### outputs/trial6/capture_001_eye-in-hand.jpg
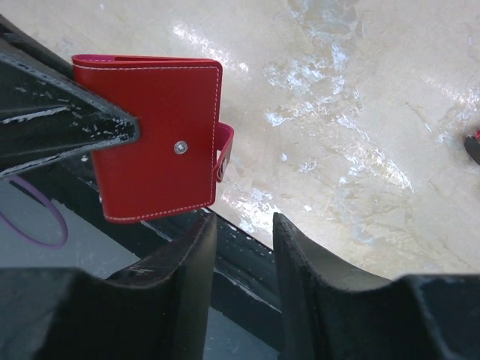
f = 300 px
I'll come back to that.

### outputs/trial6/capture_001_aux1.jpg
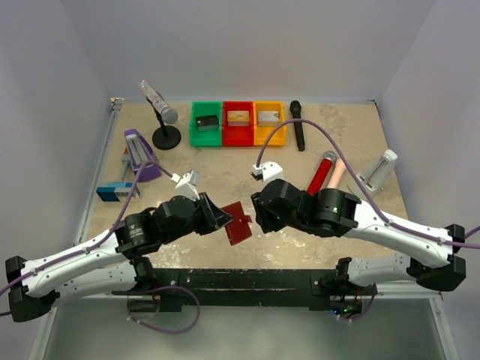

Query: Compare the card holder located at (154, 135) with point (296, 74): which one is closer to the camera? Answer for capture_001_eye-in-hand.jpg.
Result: the card holder located at (154, 135)
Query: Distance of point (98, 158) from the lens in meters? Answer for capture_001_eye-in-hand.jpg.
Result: 0.167 meters
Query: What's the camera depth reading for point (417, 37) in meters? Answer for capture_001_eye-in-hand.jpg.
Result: 0.323 meters
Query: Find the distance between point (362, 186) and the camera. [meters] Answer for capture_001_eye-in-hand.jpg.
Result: 0.355 meters
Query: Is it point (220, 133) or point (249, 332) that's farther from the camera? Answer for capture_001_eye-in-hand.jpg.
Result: point (249, 332)
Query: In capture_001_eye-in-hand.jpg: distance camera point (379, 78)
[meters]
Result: 0.334 meters
